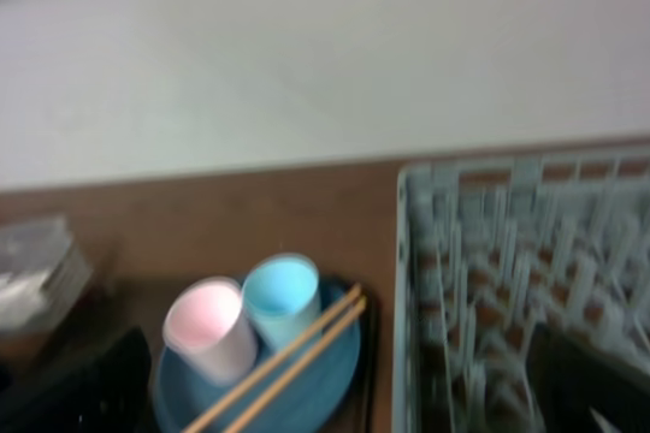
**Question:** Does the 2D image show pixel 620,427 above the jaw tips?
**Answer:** No.

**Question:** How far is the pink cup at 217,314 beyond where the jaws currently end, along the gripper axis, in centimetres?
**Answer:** Roughly 25.6 cm.

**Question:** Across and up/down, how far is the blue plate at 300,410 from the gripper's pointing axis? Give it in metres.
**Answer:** It's 0.029 m left and 0.247 m down in the gripper's frame.

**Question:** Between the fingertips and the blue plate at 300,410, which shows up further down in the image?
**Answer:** The blue plate at 300,410 is further down in the image.

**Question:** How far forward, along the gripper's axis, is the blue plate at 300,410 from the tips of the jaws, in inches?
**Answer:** Around 7.2 in to go.

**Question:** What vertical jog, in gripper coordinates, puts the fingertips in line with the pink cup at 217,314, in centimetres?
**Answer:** In the tool frame, the vertical correction needed to align with the pink cup at 217,314 is 19.4 cm down.

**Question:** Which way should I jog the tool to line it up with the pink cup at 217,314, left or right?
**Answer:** I'm going with left.

